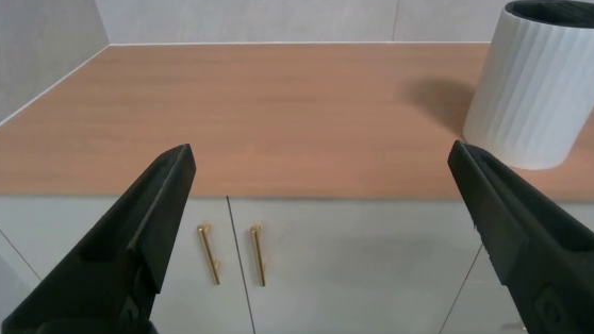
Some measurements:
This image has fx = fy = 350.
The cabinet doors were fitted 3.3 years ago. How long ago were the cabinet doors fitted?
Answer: The cabinet doors were fitted 3.3 years ago.
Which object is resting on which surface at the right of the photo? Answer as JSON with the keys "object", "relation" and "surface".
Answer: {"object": "white ribbed container", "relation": "on", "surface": "wood-coloured countertop"}
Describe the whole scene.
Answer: A wood-coloured countertop with a white ribbed container at its right end sits above pale cabinets with brass-coloured handles. A light grey wall is behind it, and two dark gripper fingers reach in from the left and right.
which one is more distant the point at <447, 261> or the point at <476, 310>
Answer: point at <476, 310>
Taking 27 inches as the threshold, is the holder at <544, 80> beyond it from the camera? (yes/no)
Answer: No.
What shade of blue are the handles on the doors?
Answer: Not blue; they are brass-gold.
